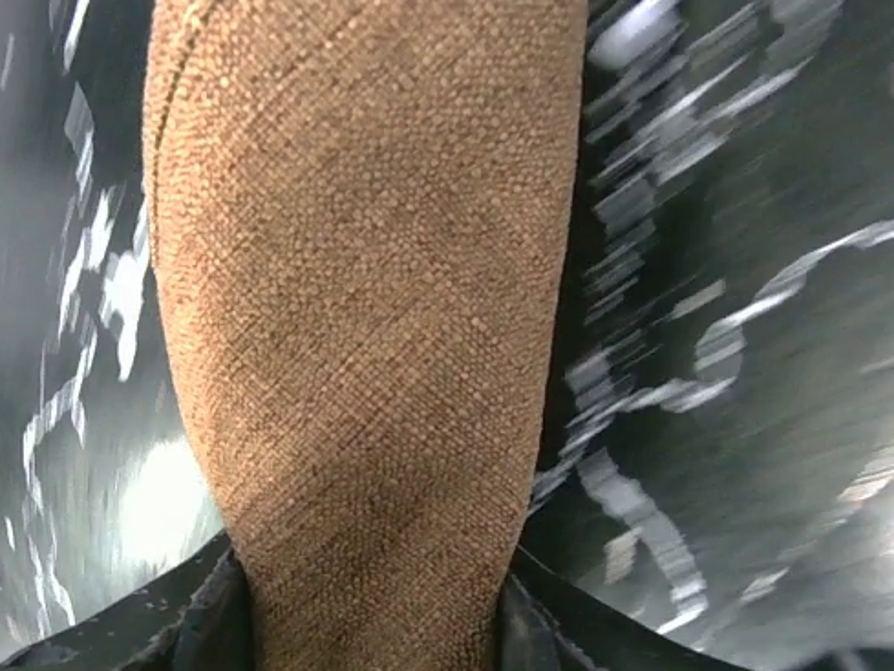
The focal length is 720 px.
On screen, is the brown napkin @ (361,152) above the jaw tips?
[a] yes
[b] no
a
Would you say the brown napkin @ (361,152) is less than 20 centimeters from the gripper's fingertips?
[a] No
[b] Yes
b
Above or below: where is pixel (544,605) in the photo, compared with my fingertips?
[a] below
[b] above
a
